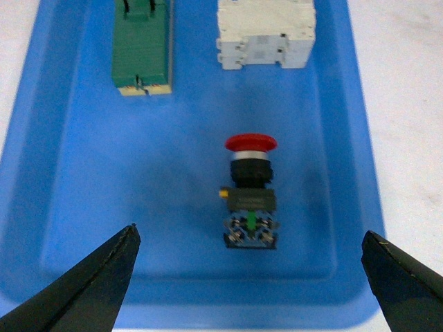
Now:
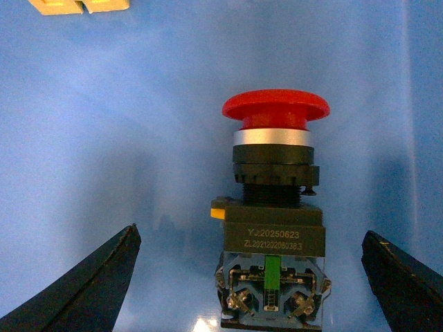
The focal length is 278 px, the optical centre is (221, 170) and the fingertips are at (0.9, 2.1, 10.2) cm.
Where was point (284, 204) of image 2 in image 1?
[256, 187]
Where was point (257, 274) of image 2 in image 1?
[244, 221]
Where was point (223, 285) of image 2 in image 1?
[227, 227]
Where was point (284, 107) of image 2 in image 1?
[255, 141]
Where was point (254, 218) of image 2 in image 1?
[241, 194]
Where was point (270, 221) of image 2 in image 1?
[249, 195]
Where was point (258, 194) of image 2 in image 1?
[243, 183]
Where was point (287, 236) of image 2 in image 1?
[258, 201]
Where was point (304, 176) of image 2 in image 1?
[265, 173]
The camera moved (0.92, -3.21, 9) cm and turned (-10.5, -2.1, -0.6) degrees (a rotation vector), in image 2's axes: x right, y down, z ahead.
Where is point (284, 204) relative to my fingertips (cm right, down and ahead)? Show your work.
Same point in image 1: (256, 187)
Lens distortion: small
With the camera's turn undone = (256, 187) rotated by (10.5, 2.1, 0.6) degrees = (267, 136)
Parallax in y = 136 - 204 = -68 px
Pixels from centre = 136 - 170 = -34 px
Depth = (focal length * move down - pixels from centre * move ahead) / parallax = (278 * (-3.21) - (-34) * 9) / (-68) = (-892.38 - (-306)) / (-68) = -586.38 / (-68) = 8.6 cm
Right of the camera = (x - centre x) * depth / focal length = (284 - 221) * 8.6 / 278 = 1.9 cm
Down from the camera = (y - centre y) * depth / focal length = (204 - 170) * 8.6 / 278 = 1.1 cm
Offset = (right, down, depth) - fingertips = (1.9, 1.1, 8.6) - (0.9, 2.1, 10.2) = (1.0, -1.0, -1.6) cm
Would the fingertips close on that exact spot? maybe
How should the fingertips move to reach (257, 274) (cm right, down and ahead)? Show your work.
Same point in image 1: (244, 221)
Lens distortion: small
With the camera's turn undone = (244, 221) rotated by (10.5, 2.1, 0.6) degrees = (254, 170)
Parallax in y = 170 - 274 = -104 px
Pixels from centre = 170 - 170 = 0 px
Depth = (focal length * move down - pixels from centre * move ahead) / parallax = (278 * (-3.21) - 0 * 9) / (-104) = (-892.38 - 0) / (-104) = -892.38 / (-104) = 8.6 cm
Right of the camera = (x - centre x) * depth / focal length = (257 - 221) * 8.6 / 278 = 1.1 cm
Down from the camera = (y - centre y) * depth / focal length = (274 - 170) * 8.6 / 278 = 3.2 cm
Offset = (right, down, depth) - fingertips = (1.1, 3.2, 8.6) - (0.9, 2.1, 10.2) = (0.2, 1.1, -1.6) cm
Would the fingertips close on that exact spot? yes
